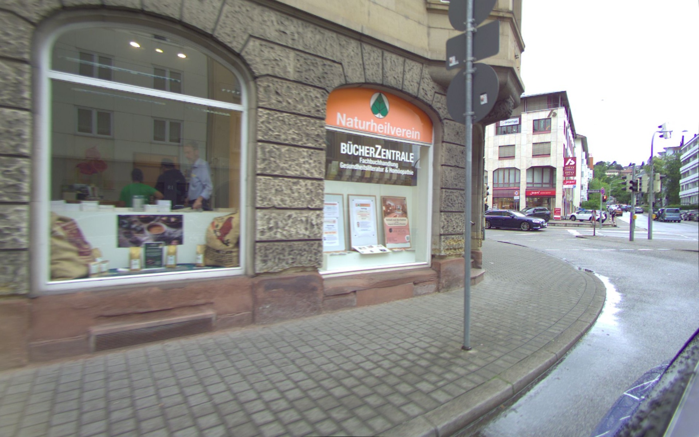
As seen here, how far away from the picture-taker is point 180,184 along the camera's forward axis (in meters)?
5.83

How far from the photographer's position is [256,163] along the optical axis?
4.29 metres

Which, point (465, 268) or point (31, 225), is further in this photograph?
point (465, 268)

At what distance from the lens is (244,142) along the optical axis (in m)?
4.40

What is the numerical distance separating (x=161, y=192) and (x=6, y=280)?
2774 mm

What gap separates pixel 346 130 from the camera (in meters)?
5.33

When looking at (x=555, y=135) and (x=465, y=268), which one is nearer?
(x=465, y=268)

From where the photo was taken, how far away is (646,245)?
1462 cm

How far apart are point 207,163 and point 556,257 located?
10623 millimetres

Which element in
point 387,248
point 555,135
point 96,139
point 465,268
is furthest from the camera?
point 555,135

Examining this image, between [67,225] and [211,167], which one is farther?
[211,167]

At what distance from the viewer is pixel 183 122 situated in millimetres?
8299

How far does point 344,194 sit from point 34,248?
12.6ft

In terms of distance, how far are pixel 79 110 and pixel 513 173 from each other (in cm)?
5171

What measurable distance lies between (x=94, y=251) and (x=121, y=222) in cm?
40

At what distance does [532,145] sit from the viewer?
48313 millimetres

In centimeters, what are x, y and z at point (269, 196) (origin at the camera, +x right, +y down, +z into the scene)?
(-91, -21, 434)

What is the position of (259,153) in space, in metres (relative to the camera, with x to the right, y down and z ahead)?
(-1.00, -0.69, 4.26)

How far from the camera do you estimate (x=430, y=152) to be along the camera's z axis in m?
6.37

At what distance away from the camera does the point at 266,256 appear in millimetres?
4343

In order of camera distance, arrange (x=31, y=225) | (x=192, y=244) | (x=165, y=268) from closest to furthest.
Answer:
(x=31, y=225)
(x=165, y=268)
(x=192, y=244)

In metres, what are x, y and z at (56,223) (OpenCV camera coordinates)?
(-2.81, 0.09, 3.52)

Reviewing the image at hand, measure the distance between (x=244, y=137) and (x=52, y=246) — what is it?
2180 millimetres
